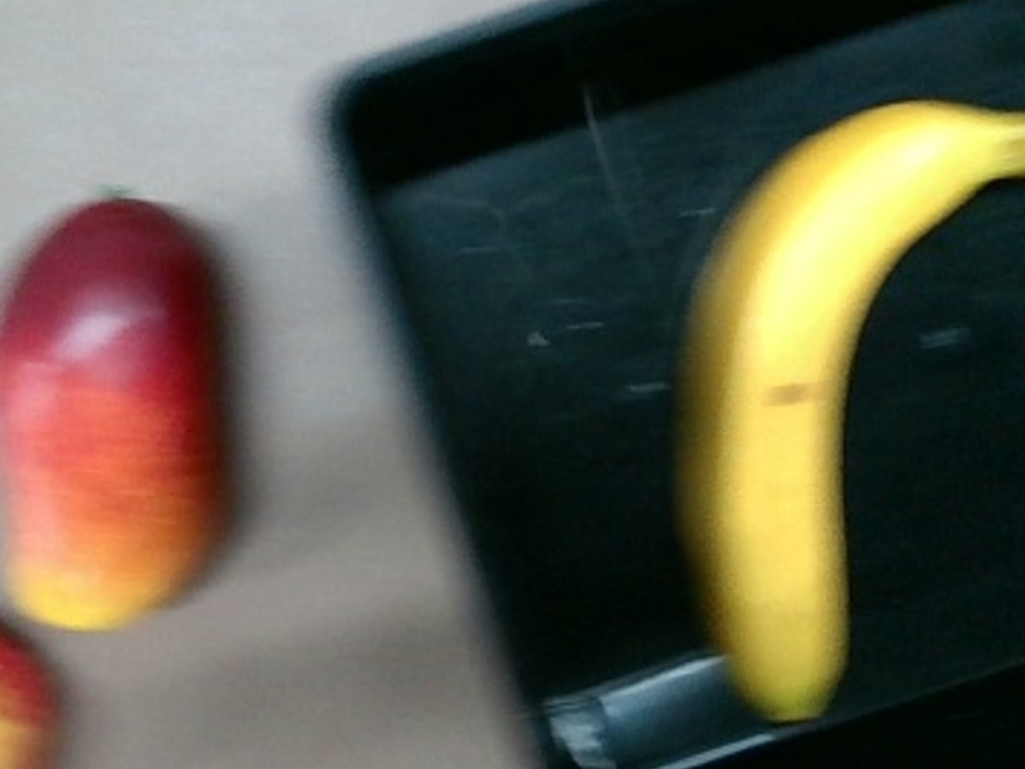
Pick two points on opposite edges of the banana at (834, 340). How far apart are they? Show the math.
Physical size ≈ 15.8 cm
Endpoints: (706, 612), (946, 104)
Size in pixels = √((946 − 706)² + (612 − 104)²) = 562 px
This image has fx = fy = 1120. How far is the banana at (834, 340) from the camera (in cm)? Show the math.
Depth = focal length × physical size ÷ size in pixels = 1120 × 15.8 ÷ 562 = 31.5 cm
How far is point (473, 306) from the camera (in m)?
0.335
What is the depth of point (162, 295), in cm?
28.4
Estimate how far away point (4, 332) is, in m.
0.287
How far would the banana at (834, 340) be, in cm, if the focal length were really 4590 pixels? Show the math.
Depth = focal length × physical size ÷ size in pixels = 4590 × 15.8 ÷ 562 = 129.0 cm
